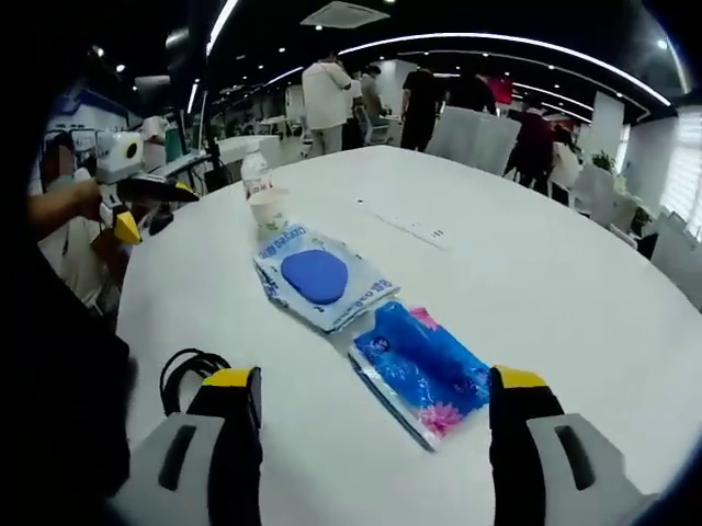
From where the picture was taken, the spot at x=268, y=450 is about 5.2 inches away.
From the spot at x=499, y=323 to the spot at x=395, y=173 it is 12.0 inches.
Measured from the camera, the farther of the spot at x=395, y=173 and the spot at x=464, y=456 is the spot at x=395, y=173.
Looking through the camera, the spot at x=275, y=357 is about 7.3 inches away.
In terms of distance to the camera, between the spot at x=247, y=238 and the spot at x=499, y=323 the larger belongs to the spot at x=247, y=238.
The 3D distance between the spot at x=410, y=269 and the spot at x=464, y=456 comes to 8.0 inches.
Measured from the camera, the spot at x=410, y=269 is 10.2 inches away.
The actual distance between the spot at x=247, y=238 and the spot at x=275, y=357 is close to 6.7 inches.
